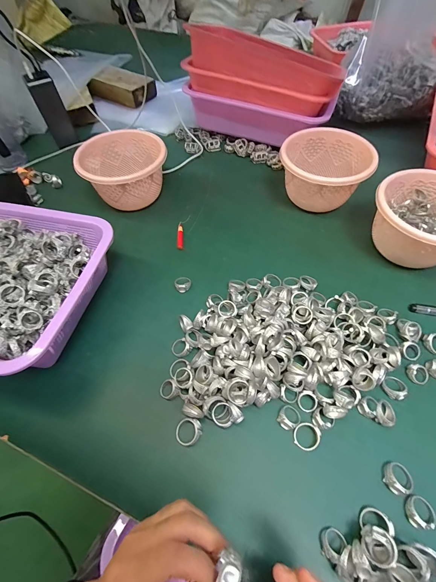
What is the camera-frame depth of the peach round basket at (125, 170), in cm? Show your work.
Edge pixels: (72, 159), (166, 159)
Actual size parallel to the image plane: about 16.7 cm
Size in the image = 166 - 72 = 94 px
Focal length: about 280 px
Depth = focal length * actual size / size in the image = 280 * 16.7 / 94 = 49.7 cm
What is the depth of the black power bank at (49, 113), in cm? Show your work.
Edge pixels: (34, 72), (71, 145)
Actual size parallel to the image plane: about 17.3 cm
Size in the image = sqrt((71 - 34)^2 + (145 - 72)^2) = 82 px
Depth = focal length * actual size / size in the image = 280 * 17.3 / 82 = 59.1 cm
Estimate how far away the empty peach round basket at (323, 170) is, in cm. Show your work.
Edge pixels: (280, 160), (378, 160)
Actual size parallel to the image plane: about 17.1 cm
Size in the image = 378 - 280 = 98 px
Depth = focal length * actual size / size in the image = 280 * 17.1 / 98 = 48.9 cm
